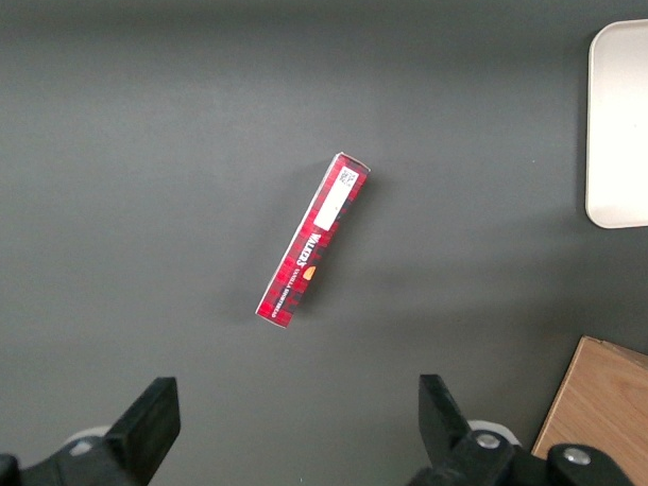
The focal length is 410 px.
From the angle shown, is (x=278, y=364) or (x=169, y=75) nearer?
(x=169, y=75)

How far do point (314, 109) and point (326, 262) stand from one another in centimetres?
20.3

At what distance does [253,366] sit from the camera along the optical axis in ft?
1.909

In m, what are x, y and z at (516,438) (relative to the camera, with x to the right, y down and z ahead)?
(0.296, 0.301, 0.624)

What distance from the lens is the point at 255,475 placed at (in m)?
0.608

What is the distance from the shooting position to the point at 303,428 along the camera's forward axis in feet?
1.962

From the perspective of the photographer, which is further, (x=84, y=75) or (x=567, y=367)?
(x=567, y=367)

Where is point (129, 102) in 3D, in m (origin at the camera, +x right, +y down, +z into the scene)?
(-0.251, -0.181, 0.530)

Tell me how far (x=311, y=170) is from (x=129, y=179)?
0.792 ft

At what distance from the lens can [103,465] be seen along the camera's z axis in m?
0.090

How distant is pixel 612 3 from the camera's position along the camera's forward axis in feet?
1.714

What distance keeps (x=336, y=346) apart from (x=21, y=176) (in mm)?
477

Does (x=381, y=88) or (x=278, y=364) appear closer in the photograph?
(x=381, y=88)

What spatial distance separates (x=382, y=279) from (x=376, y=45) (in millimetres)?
305

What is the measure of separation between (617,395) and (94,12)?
80.7 centimetres

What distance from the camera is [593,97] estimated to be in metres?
0.535

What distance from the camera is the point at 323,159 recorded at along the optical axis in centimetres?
54.1

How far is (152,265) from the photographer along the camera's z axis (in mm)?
559

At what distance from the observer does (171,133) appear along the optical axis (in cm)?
53.5

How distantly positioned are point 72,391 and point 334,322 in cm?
38.7

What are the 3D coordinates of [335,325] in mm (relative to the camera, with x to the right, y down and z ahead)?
(16, 115, 575)
